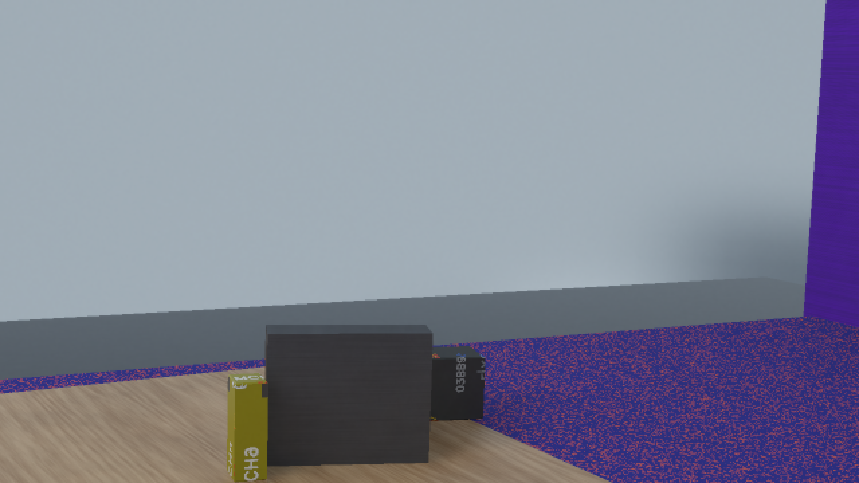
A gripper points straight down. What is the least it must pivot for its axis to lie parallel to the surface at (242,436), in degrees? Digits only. 0
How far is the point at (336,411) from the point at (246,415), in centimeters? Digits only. 5.8
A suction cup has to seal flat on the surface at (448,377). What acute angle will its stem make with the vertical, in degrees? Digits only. 90
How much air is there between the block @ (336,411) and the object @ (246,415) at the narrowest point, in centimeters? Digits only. 0.5
